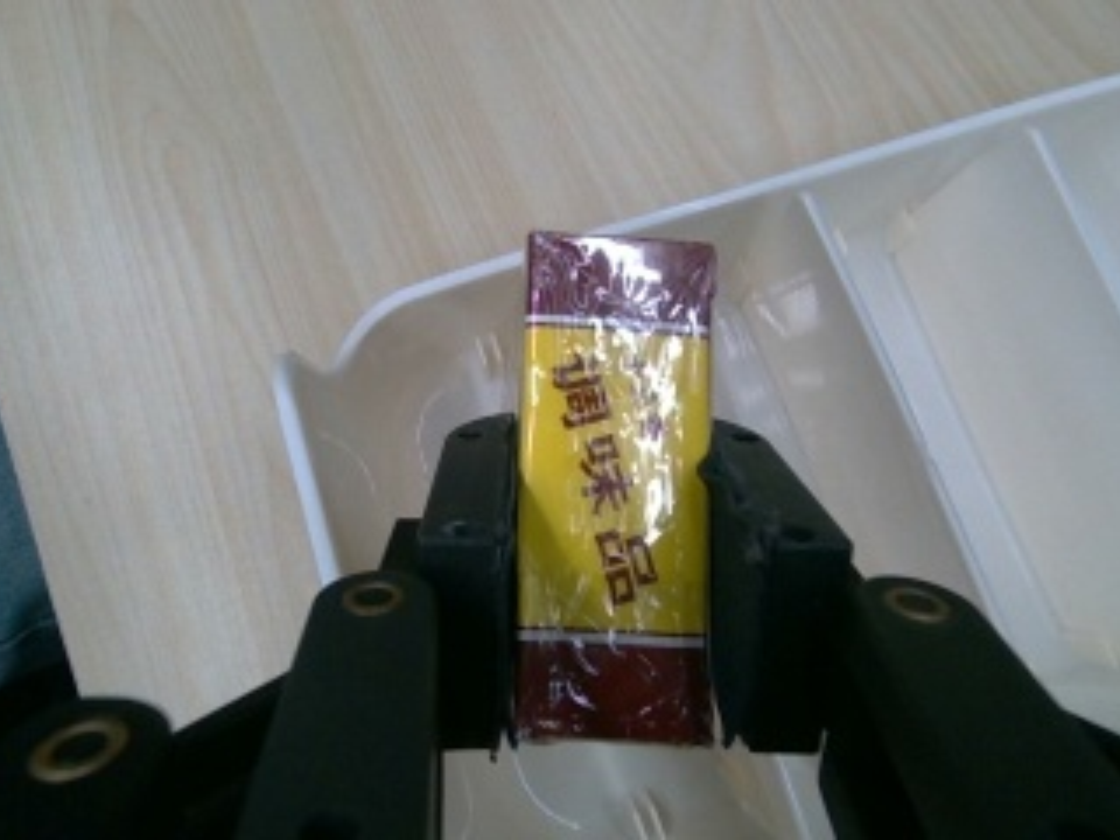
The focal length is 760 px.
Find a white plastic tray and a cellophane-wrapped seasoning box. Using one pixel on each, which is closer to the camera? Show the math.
White plastic tray: pixel (992, 306), depth ~ 20.0 cm
Cellophane-wrapped seasoning box: pixel (614, 393), depth ~ 9.4 cm
Depths: 9.4 < 20.0
Closer to the camera: cellophane-wrapped seasoning box
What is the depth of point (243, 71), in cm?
23.8
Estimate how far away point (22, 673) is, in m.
0.333
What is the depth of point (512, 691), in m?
0.082
